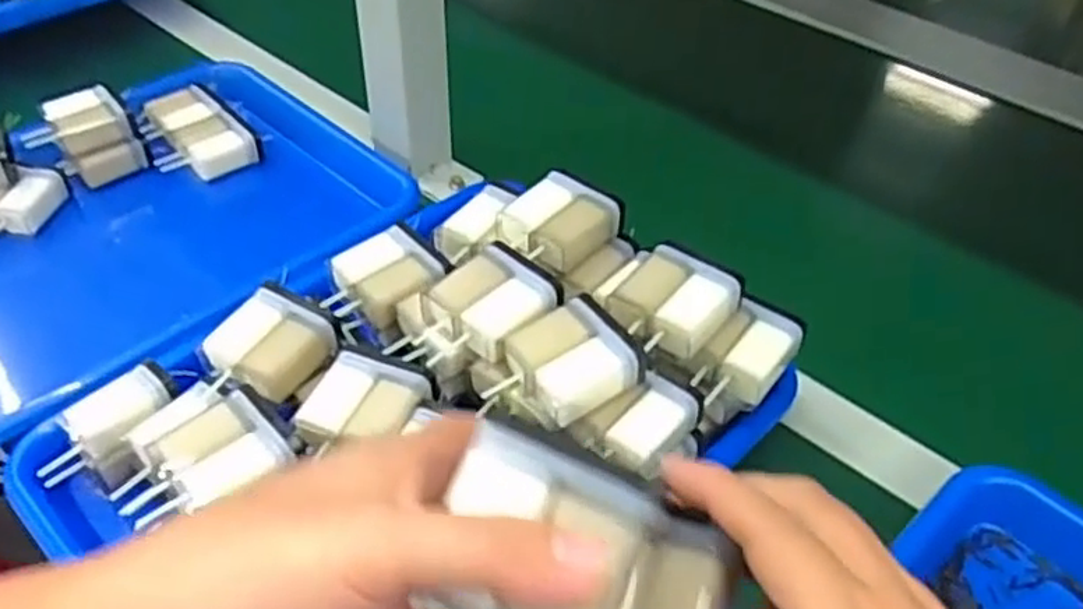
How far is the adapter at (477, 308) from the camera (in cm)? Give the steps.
Opposite edges: (433, 368), (548, 274)
Actual span ≈ 7.0 cm
Span in the image = √((548 − 433)² + (368 − 274)²) = 149 px
Focal length ≈ 860 px
Depth = focal length × actual span ÷ span in the image = 860 × 7.0 ÷ 149 = 40.4 cm
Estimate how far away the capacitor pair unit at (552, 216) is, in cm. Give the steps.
Opposite edges: (518, 196), (602, 246)
Actual span ≈ 5.2 cm
Span in the image = √((602 − 518)² + (246 − 196)²) = 98 px
Depth = focal length × actual span ÷ span in the image = 860 × 5.2 ÷ 98 = 45.6 cm
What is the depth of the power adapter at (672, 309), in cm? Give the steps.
Opposite edges: (708, 263), (640, 337)
Actual span ≈ 4.8 cm
Span in the image = √((708 − 640)² + (337 − 263)²) = 100 px
Depth = focal length × actual span ÷ span in the image = 860 × 4.8 ÷ 100 = 41.3 cm
